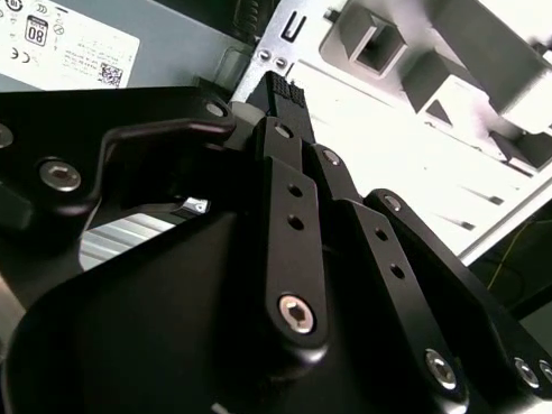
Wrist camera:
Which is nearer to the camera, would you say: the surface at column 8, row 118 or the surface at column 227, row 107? surface at column 8, row 118
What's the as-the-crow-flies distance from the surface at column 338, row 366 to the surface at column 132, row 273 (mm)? 38
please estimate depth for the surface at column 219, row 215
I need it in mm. 94
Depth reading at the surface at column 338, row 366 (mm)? 78
